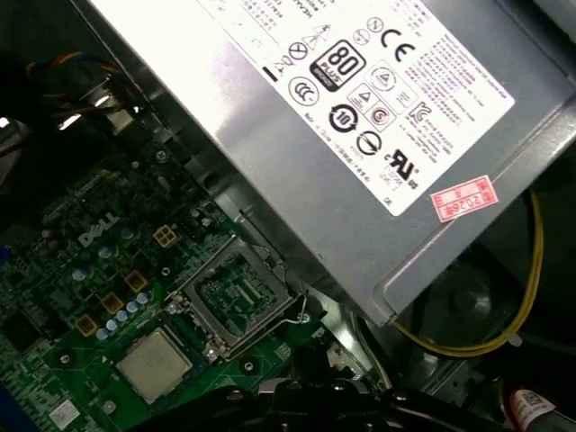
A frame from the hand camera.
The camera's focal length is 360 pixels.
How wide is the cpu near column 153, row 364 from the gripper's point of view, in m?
Roughly 0.034 meters.
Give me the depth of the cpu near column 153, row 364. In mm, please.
Looks like 203 millimeters.
